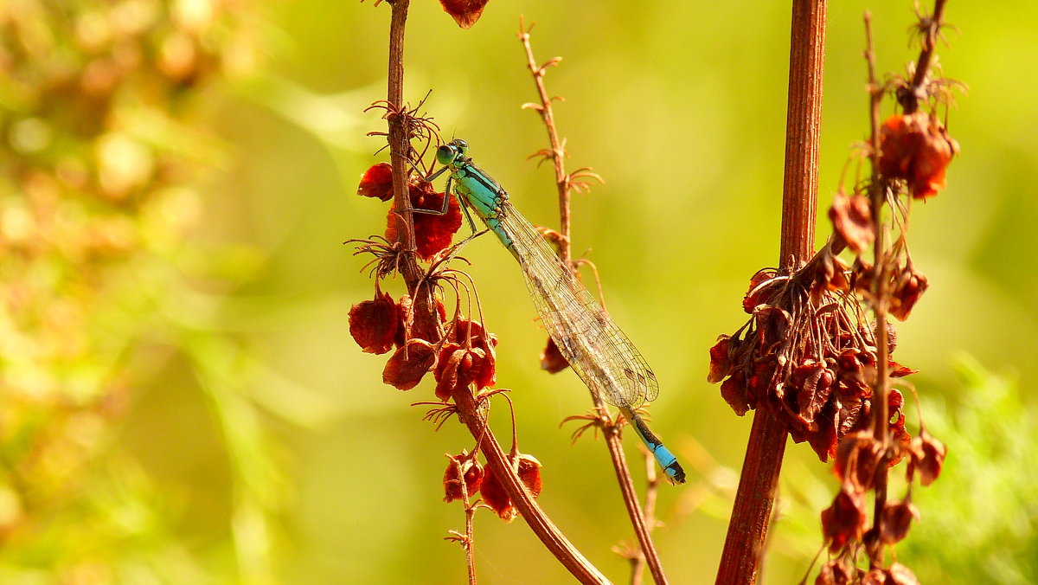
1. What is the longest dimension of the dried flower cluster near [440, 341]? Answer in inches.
Roughly 1.2 inches.
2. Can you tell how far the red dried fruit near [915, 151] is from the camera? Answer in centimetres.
About 10.2 centimetres.
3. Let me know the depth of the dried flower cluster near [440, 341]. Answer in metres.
0.114 metres or so.
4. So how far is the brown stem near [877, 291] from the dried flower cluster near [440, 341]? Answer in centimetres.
Around 3.6 centimetres.
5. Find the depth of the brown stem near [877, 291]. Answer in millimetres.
Approximately 99 millimetres.
